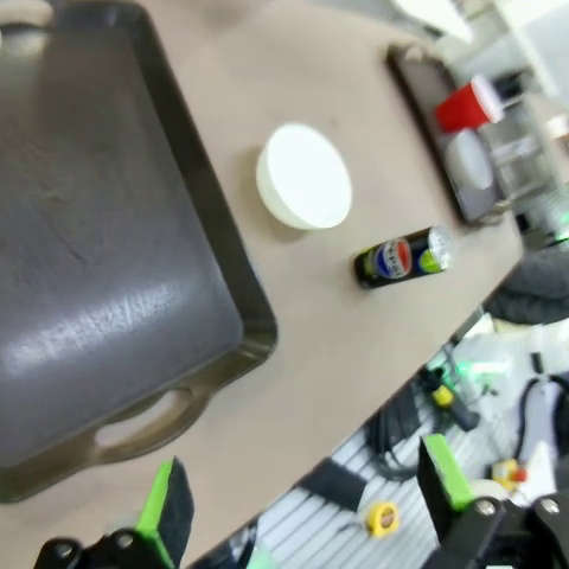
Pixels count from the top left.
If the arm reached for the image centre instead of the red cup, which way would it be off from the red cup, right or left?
Left
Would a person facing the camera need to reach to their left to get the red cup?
Yes
